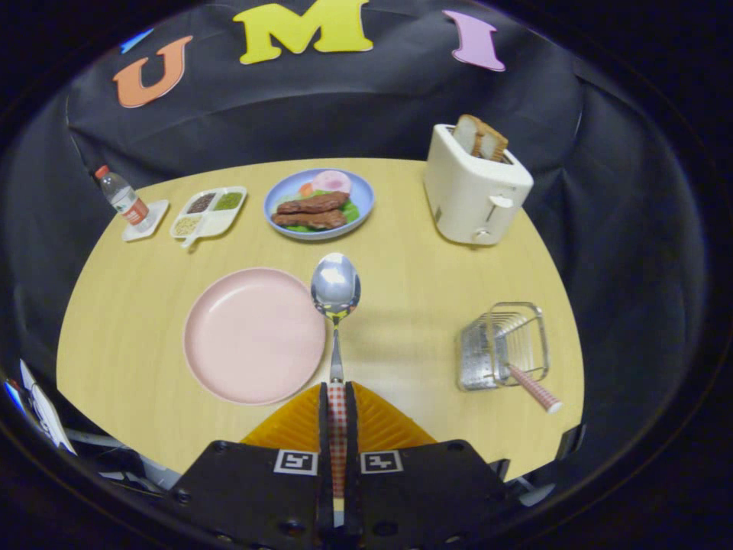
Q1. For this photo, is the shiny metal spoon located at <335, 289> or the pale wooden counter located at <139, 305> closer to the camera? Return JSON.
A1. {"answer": "shiny metal spoon"}

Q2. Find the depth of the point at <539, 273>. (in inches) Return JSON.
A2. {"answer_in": 15.6}

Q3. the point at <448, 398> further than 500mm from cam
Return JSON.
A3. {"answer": false}

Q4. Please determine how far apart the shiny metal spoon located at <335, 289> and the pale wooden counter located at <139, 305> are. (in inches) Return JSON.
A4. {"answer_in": 16.3}

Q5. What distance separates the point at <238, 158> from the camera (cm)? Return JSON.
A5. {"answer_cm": 60.3}

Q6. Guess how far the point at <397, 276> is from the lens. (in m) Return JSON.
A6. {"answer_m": 0.377}

